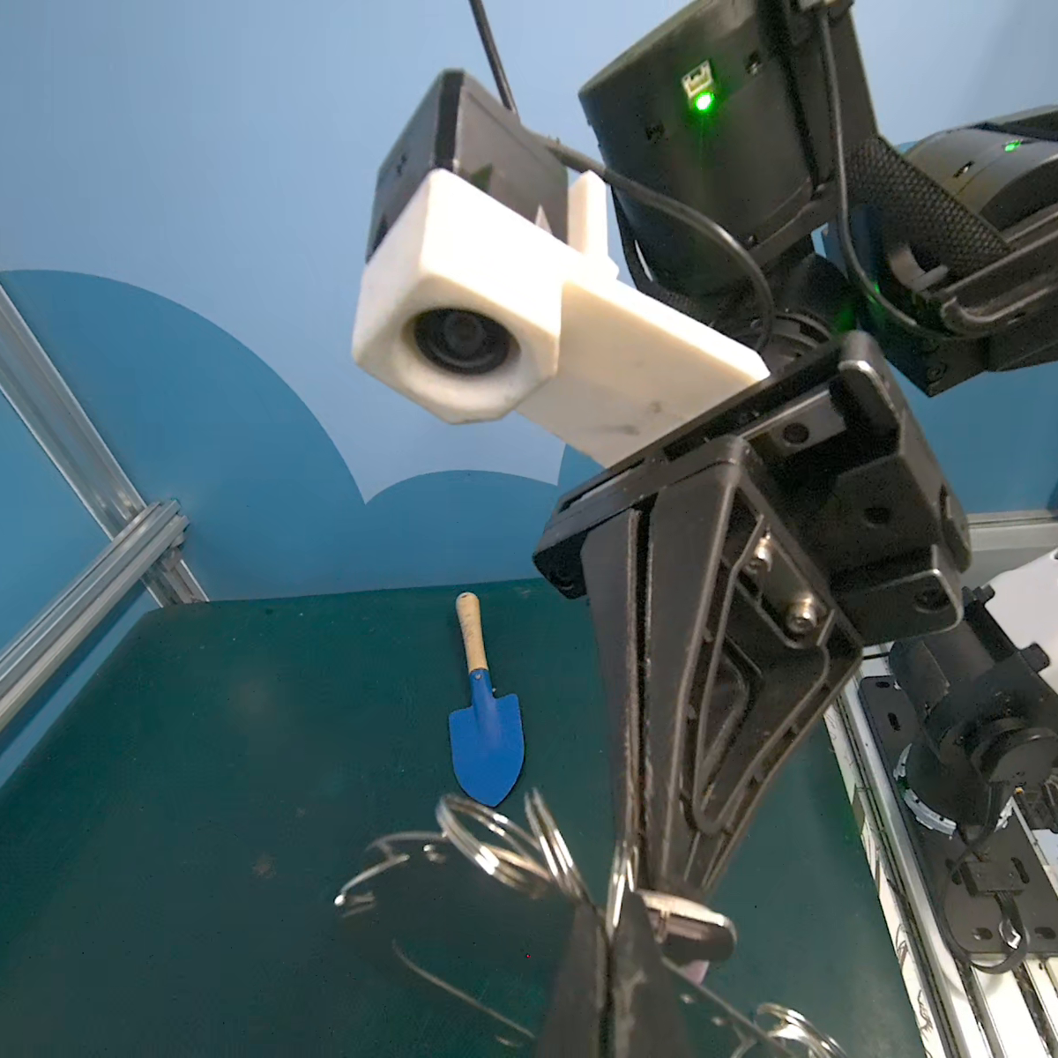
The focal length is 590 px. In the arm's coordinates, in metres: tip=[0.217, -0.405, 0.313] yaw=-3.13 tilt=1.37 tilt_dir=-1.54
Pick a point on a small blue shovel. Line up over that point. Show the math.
Small blue shovel: at (483, 725)
Spot straight below the gripper: below the picture
Offset right in the picture ~ -0.124 m
Offset up in the picture ~ 0.282 m
Picture right, in the arm's axes = (cos(yaw), sin(yaw)) = (cos(-3.13), sin(-3.13)) = (-1.000, -0.012)
Picture up, in the arm's axes = (-sin(yaw), cos(yaw)) = (0.012, -1.000)
Move = offset right * picture right + offset up * picture up = -0.124 * (-1.000, -0.012) + 0.282 * (0.012, -1.000) = (0.127, -0.281) m
New position = tip + move = (0.217, -0.405) + (0.127, -0.281) = (0.344, -0.686) m
Length of the move = sqrt(0.127**2 + (-0.281)**2) = 0.308 m
Lined up before moving (within 0.02 m)? 0.308 >= 0.02, so no
